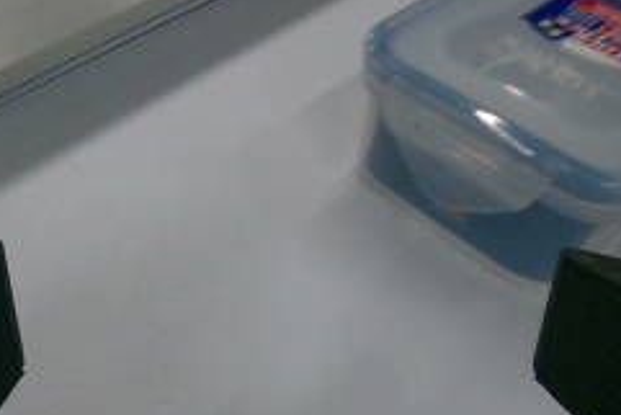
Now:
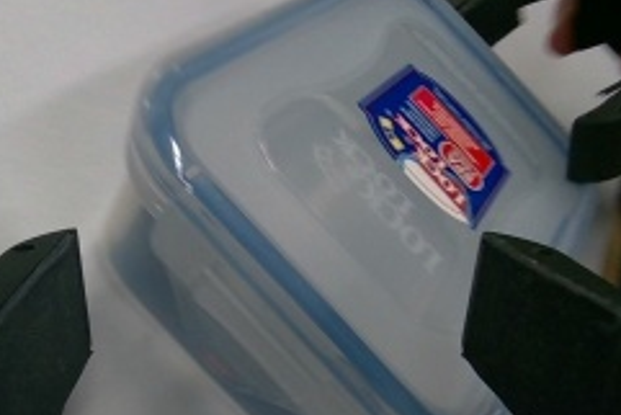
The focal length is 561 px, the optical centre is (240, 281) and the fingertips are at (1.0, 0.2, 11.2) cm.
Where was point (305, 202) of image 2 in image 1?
[479, 71]
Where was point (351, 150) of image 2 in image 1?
[514, 42]
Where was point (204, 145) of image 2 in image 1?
[406, 54]
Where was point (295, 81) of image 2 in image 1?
[470, 13]
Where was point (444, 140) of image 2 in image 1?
[605, 23]
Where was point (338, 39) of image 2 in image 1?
out of view
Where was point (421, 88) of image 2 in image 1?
out of view
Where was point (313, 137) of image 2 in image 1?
[483, 40]
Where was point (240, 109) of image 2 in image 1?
[431, 35]
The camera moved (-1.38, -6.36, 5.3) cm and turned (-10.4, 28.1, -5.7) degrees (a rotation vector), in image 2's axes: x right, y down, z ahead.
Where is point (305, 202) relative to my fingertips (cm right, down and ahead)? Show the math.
Match in image 1: (479, 71)
Lens distortion: small
Corrected for the turn = (479, 71) rotated by (10.4, -28.1, 5.7) degrees = (222, -19)
Parallax in y = -19 − 202 = -221 px
Pixels from centre = -19 − 281 = -300 px
Depth = (focal length × move down − pixels from centre × move ahead) ÷ parallax = (561 × (-6.36) − (-300) × 5.3) ÷ (-221) = (-3567.96 − (-1590)) ÷ (-221) = -1977.96 ÷ (-221) = 9.0 cm
Right of the camera = (x − centre x) × depth ÷ focal length = (305 − 240) × 9.0 ÷ 561 = 1.0 cm
Down from the camera = (y − centre y) × depth ÷ focal length = (202 − 281) × 9.0 ÷ 561 = -1.3 cm
From the fingertips = (right, down, depth) − fingertips = (1.0, -1.3, 9.0) − (1.0, 0.2, 11.2) = (0.0, -1.5, -2.2) cm
Between the fingers? no
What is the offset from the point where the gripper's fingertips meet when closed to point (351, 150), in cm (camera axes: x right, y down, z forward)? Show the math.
Match in image 1: (514, 42)
Lens distortion: small
Corrected for the turn = (514, 42) rotated by (10.4, -28.1, 5.7) degrees = (256, -38)
Parallax in y = -38 − 150 = -188 px
Pixels from centre = -38 − 281 = -319 px
Depth = (focal length × move down − pixels from centre × move ahead) ÷ parallax = (561 × (-6.36) − (-319) × 5.3) ÷ (-188) = (-3567.96 − (-1690.7)) ÷ (-188) = -1877.26 ÷ (-188) = 10.0 cm
Right of the camera = (x − centre x) × depth ÷ focal length = (351 − 240) × 10.0 ÷ 561 = 2.0 cm
Down from the camera = (y − centre y) × depth ÷ focal length = (150 − 281) × 10.0 ÷ 561 = -2.3 cm
From the fingertips = (right, down, depth) − fingertips = (2.0, -2.3, 10.0) − (1.0, 0.2, 11.2) = (1.0, -2.5, -1.2) cm
Between the fingers? no
